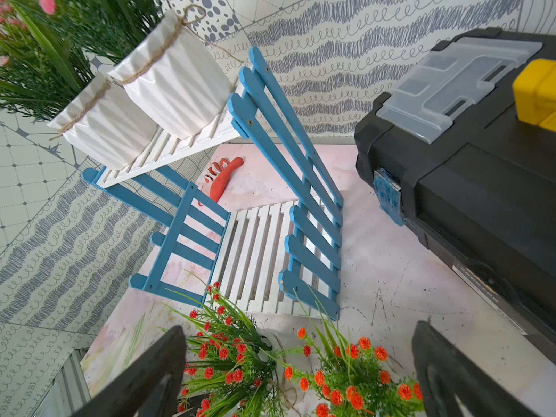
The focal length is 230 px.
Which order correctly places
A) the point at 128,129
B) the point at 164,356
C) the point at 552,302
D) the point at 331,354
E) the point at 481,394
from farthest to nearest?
1. the point at 128,129
2. the point at 331,354
3. the point at 552,302
4. the point at 164,356
5. the point at 481,394

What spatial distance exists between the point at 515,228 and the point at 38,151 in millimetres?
853

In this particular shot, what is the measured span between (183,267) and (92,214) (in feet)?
0.96

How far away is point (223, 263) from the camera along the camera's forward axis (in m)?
0.53

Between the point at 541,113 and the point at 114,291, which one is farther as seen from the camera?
the point at 114,291

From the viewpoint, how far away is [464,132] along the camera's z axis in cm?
19.4

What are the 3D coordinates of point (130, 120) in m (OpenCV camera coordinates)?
(-0.185, -0.104, 0.308)

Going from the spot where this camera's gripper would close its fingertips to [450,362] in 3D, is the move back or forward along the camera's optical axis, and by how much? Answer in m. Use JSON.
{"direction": "back", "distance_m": 0.026}

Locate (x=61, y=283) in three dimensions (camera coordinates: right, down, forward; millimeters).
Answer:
(-559, 181, 657)

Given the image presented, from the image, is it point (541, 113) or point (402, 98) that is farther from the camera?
point (402, 98)

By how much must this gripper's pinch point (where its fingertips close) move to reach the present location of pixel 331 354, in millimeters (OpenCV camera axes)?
(47, 89, 139)

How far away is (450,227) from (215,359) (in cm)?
27.5

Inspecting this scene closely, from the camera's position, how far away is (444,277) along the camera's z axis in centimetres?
30.2

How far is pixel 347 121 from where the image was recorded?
1.686ft

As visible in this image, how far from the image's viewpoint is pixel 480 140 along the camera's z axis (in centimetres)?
18.3

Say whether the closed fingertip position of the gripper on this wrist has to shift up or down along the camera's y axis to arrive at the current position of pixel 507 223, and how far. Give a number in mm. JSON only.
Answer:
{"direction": "up", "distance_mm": 39}

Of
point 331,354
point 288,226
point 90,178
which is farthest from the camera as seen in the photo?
point 288,226

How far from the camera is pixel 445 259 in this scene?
0.29 metres

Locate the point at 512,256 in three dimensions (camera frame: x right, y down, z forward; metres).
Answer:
(0.173, 0.033, 0.159)

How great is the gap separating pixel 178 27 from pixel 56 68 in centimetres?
14.1

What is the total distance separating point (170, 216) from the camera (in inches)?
18.33

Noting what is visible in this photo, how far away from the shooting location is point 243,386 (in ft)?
0.81

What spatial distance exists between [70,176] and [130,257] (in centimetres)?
26.2

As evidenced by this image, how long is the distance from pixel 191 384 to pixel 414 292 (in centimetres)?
29.3

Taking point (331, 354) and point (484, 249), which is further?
point (331, 354)

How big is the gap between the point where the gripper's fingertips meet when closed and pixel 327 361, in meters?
0.18

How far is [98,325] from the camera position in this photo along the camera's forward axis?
2.407ft
